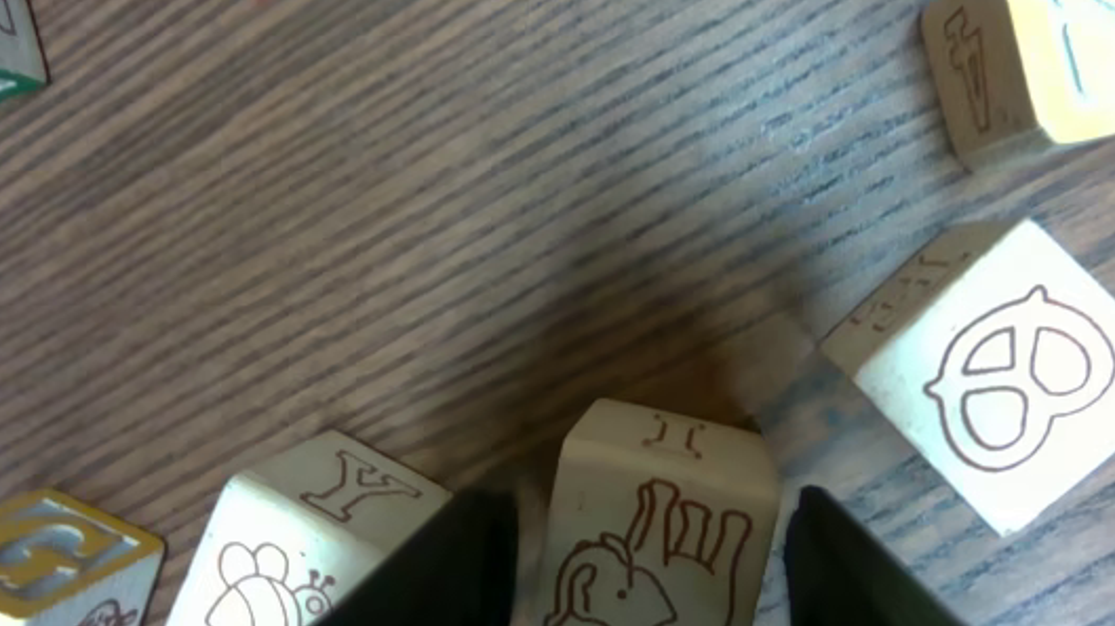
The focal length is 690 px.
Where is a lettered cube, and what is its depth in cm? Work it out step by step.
Location: (1002, 361)
Edge pixels: (919, 448), (1094, 281)
Apparent span = sqrt((1094 - 919)^2 + (448 - 281)^2) = 242 px
Actual span ≈ 2.9 cm
Distance = focal length * actual span / apparent span = 690 * 2.9 / 242 = 8.3 cm
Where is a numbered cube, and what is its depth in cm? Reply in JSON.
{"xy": [57, 563], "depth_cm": 12.1}
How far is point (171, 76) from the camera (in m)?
0.132
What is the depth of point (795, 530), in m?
0.089
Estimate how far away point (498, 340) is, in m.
0.125
